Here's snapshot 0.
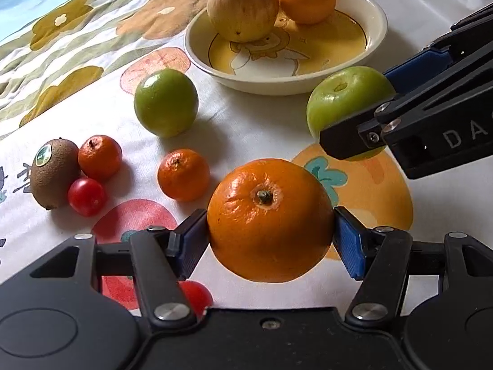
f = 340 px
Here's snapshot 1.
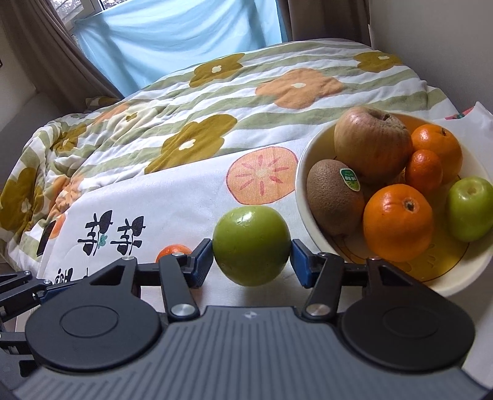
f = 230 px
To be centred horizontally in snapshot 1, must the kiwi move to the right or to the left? left
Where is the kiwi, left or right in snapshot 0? left
